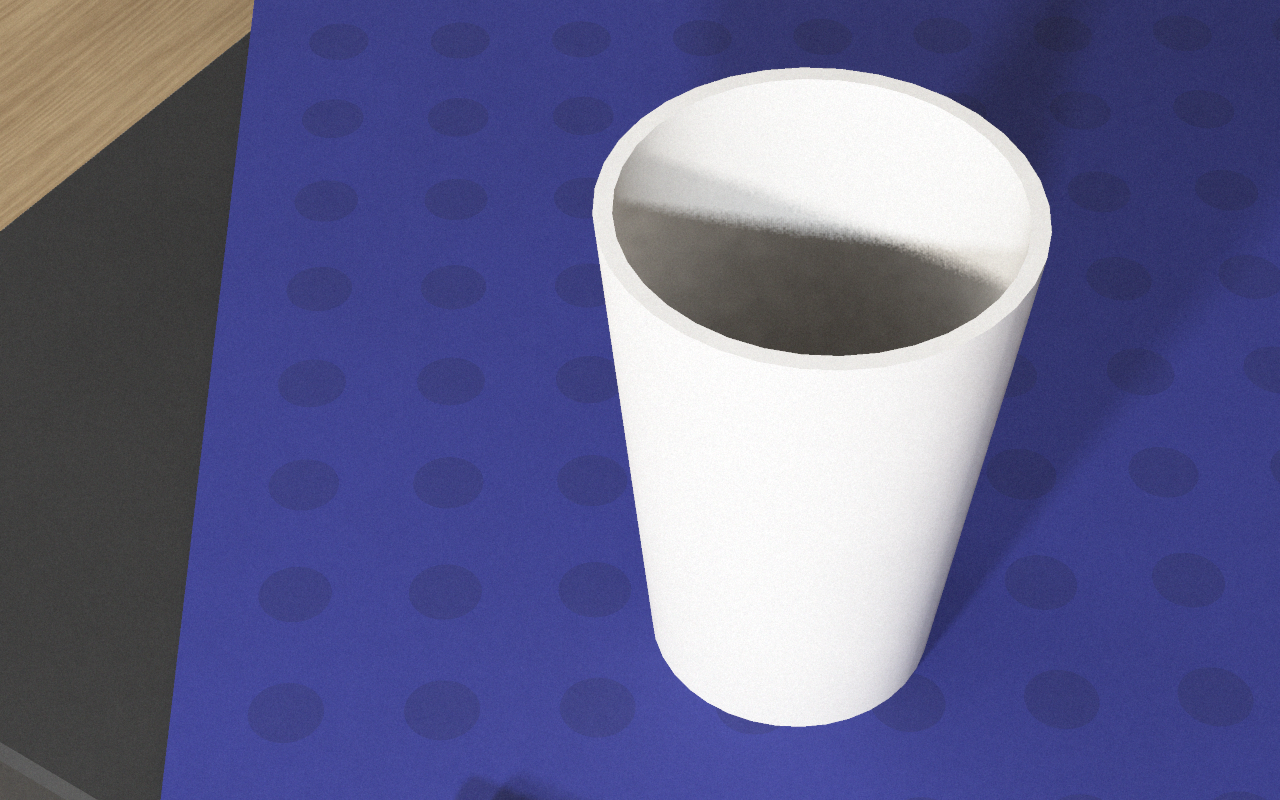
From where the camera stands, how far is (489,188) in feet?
1.834

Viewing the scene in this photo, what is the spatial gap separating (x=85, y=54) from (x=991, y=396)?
1.385 metres

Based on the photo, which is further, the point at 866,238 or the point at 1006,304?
the point at 866,238

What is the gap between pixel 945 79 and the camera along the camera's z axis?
0.586 m

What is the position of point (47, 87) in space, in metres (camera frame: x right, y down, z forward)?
(-0.373, -0.197, 1.692)

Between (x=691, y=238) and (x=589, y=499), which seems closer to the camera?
(x=691, y=238)

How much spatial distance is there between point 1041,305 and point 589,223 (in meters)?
0.093

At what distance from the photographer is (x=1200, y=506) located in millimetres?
498

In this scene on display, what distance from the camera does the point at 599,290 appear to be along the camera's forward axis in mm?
537

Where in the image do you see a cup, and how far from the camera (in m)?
(800, 452), 0.400 m

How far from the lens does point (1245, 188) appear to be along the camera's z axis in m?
0.562

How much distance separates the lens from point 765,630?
0.439 m

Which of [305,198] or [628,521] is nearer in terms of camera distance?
[628,521]

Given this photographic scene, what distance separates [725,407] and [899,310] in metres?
0.067

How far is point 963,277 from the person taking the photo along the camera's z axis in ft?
1.438

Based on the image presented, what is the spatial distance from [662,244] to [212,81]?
7.15 inches

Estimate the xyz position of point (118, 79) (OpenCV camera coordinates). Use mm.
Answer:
(-330, -203, 1698)

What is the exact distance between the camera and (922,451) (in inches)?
16.00
